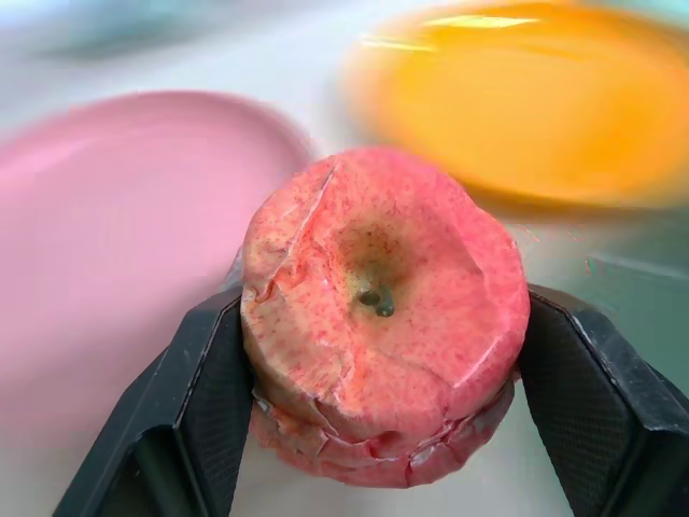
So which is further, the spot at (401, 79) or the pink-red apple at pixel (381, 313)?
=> The spot at (401, 79).
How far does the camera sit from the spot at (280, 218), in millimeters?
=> About 86 millimeters.
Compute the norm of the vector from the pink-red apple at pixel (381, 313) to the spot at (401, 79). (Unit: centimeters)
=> About 22.0 centimeters.
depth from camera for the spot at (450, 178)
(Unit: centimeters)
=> About 9.5 centimeters.
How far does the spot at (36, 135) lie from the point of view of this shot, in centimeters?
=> About 26.0 centimeters.
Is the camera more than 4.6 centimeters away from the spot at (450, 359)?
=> Yes.
